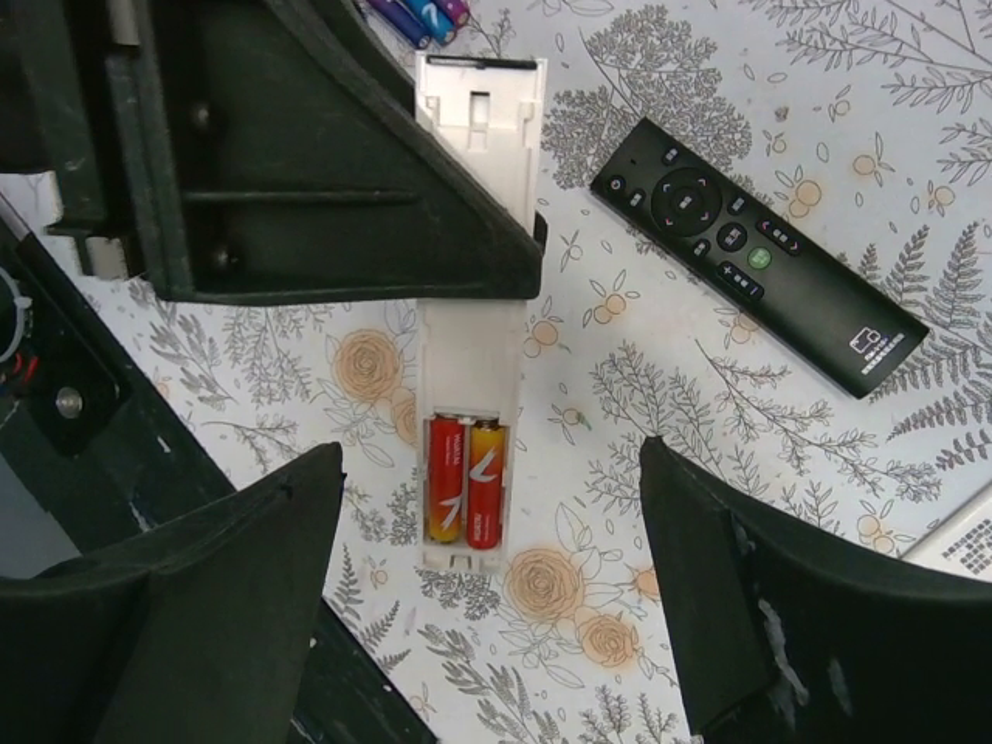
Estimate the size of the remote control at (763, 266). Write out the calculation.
Physical size ≈ 15.0 cm
Edge pixels: (613, 153), (897, 367)
Apparent size = √((897 − 613)² + (367 − 153)²) = 356 px
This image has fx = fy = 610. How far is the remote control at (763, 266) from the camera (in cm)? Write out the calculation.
Depth = focal length × physical size ÷ apparent size = 610 × 15.0 ÷ 356 = 25.7 cm
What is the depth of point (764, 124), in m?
0.27
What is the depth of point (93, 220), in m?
0.12
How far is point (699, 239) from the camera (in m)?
0.26
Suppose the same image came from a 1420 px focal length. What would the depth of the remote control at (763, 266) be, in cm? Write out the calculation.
Depth = focal length × physical size ÷ apparent size = 1420 × 15.0 ÷ 356 = 59.8 cm
